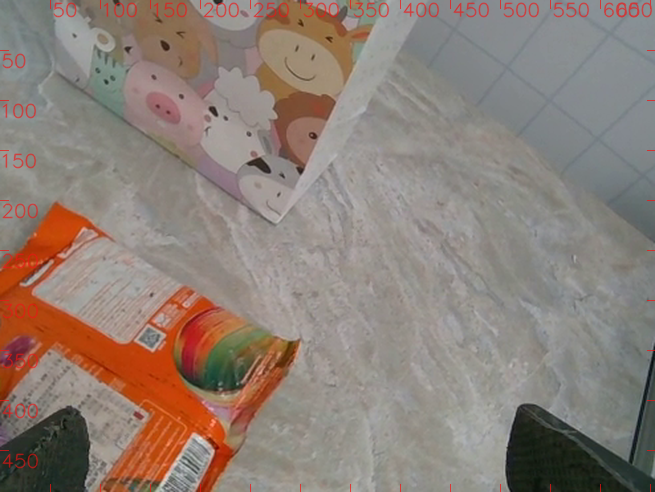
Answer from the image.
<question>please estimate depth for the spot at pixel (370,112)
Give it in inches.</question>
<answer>20.3 in</answer>
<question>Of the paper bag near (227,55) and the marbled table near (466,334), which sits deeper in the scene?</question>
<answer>the marbled table</answer>
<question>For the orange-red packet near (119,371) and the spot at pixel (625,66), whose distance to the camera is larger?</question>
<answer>the spot at pixel (625,66)</answer>
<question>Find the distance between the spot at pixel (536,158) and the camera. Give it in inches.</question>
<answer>23.1 in</answer>
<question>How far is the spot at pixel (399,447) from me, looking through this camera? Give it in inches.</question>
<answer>12.4 in</answer>
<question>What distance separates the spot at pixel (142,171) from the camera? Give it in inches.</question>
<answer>14.2 in</answer>
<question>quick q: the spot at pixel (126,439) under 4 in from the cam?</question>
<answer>nope</answer>
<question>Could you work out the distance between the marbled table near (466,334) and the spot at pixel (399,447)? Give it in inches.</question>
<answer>4.4 in</answer>
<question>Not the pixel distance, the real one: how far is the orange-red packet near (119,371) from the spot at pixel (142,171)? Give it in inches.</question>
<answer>6.5 in</answer>
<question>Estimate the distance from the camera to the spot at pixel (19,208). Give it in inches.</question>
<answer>12.1 in</answer>
